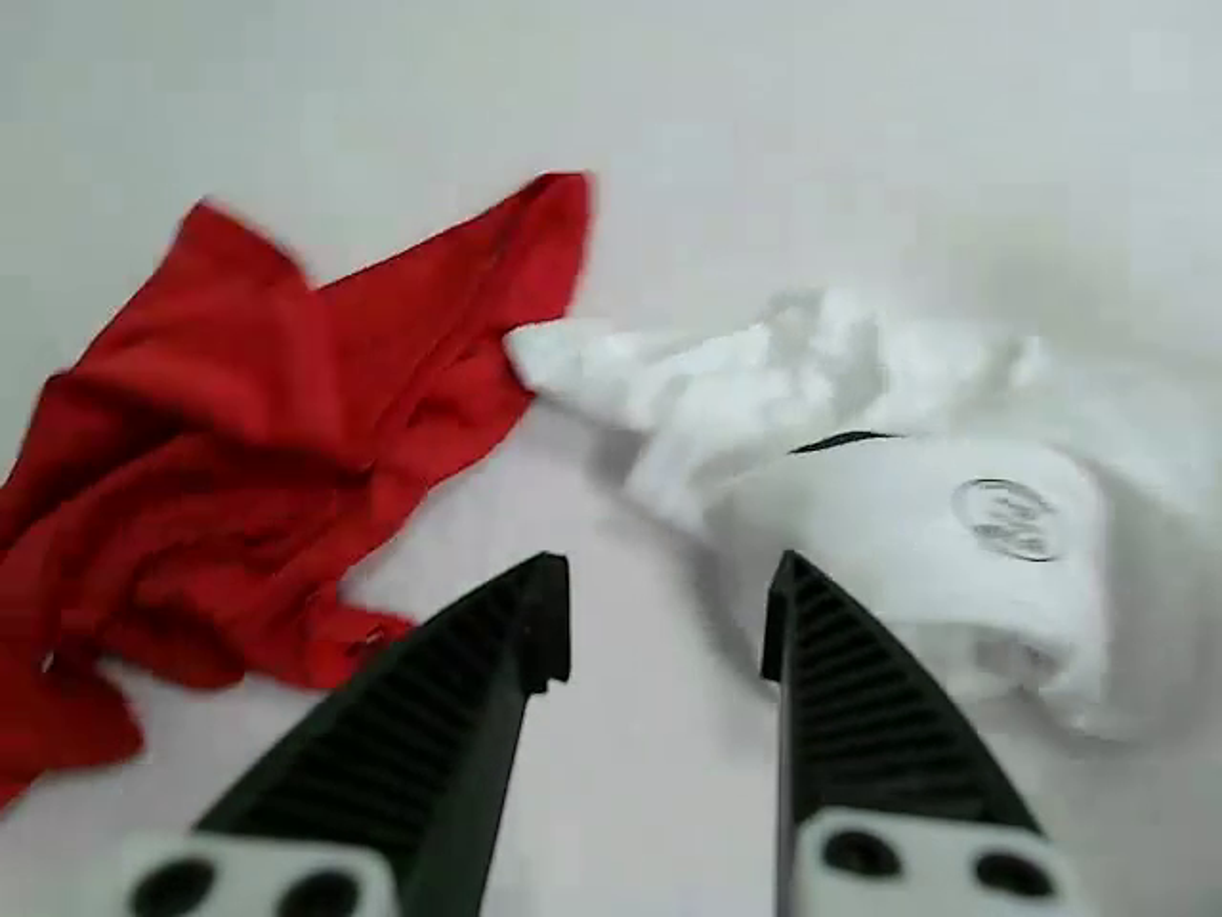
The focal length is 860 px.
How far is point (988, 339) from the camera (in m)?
0.308
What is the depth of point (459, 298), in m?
0.332
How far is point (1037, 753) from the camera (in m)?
0.287
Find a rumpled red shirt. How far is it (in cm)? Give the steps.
Location: (270, 461)
Edge pixels: (65, 369), (382, 542)
Span in pixels = √((382 - 65)² + (542 - 369)²) = 361 px
Physical span ≈ 12.6 cm
Distance from the camera = focal length × physical span / span in pixels = 860 × 12.6 / 361 = 30.0 cm
